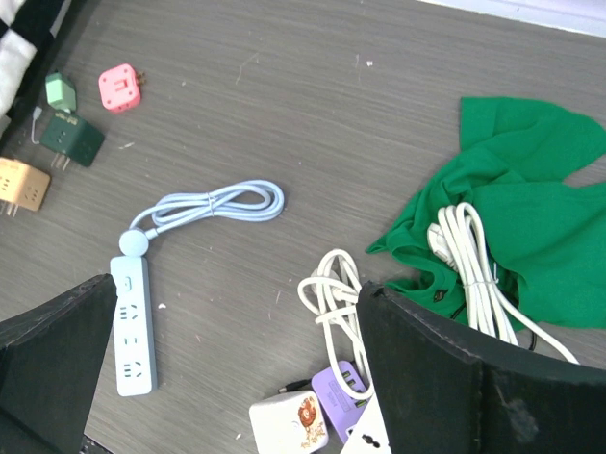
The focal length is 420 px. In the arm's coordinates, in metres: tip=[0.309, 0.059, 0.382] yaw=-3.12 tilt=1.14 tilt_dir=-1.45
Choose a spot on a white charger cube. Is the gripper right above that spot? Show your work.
White charger cube: at (288, 423)
Where the gripper would land: (303, 327)
Offset right in the image ~ -0.015 m
Offset up in the image ~ -0.098 m
Image right, in the arm's axes = (cos(yaw), sin(yaw)) = (cos(-3.12), sin(-3.12)) = (-1.000, -0.022)
Image up, in the arm's axes = (-sin(yaw), cos(yaw)) = (0.022, -1.000)
Move = offset right * image right + offset up * image up = -0.015 * (-1.000, -0.022) + (-0.098) * (0.022, -1.000) = (0.013, 0.098) m
New position = tip + move = (0.309, 0.059) + (0.013, 0.098) = (0.322, 0.157) m
Length of the move = sqrt(0.013**2 + 0.098**2) = 0.099 m
Lined up (within 0.02 m)? 0.099 >= 0.02, so no
